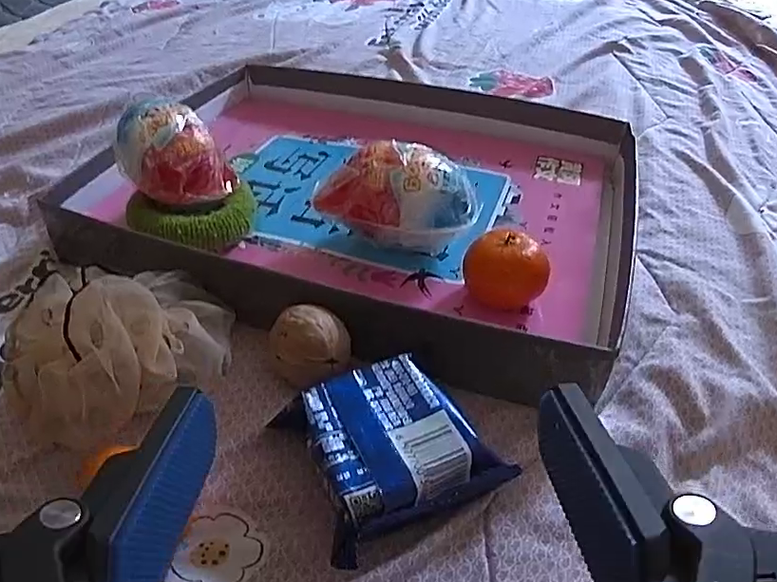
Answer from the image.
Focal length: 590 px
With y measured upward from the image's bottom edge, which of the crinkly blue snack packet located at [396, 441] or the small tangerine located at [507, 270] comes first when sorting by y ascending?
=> The crinkly blue snack packet.
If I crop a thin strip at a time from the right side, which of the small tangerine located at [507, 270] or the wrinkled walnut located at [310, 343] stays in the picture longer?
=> The wrinkled walnut.
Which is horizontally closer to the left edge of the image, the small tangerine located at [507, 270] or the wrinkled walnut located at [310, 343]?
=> The wrinkled walnut.
